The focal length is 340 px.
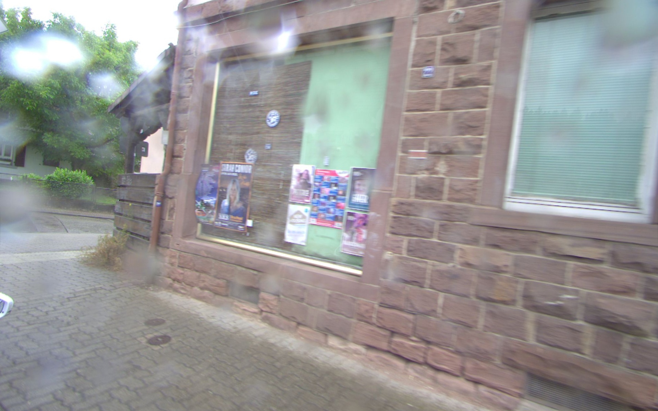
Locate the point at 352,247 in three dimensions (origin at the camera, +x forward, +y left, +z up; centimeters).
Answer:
(350, -23, -33)

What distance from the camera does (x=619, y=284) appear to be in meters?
2.24

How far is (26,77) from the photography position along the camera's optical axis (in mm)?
17483

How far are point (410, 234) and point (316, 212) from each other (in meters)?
1.17

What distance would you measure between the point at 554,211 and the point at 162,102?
6.29 m

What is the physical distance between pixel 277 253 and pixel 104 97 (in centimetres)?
2480

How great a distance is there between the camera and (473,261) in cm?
268

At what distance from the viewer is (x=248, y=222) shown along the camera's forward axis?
422 centimetres

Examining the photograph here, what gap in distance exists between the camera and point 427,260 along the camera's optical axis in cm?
284

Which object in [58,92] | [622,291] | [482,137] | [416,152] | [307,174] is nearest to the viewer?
[622,291]

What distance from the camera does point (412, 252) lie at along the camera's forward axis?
2.93 meters

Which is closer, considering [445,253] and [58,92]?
[445,253]

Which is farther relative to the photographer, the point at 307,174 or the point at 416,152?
the point at 307,174

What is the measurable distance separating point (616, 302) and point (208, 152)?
4493 mm

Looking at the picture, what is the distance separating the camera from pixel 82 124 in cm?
2387

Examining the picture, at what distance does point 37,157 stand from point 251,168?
95.2 feet

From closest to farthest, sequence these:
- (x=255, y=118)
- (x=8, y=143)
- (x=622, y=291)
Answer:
(x=622, y=291) < (x=255, y=118) < (x=8, y=143)

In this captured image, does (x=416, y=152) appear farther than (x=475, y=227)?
Yes

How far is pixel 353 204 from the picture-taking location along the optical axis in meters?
3.50

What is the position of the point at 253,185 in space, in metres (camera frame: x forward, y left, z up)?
(4.22, 0.96, 0.36)

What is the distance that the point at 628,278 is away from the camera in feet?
7.30

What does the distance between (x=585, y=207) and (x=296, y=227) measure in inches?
105

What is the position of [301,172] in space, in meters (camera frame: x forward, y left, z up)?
(3.87, 0.33, 0.47)
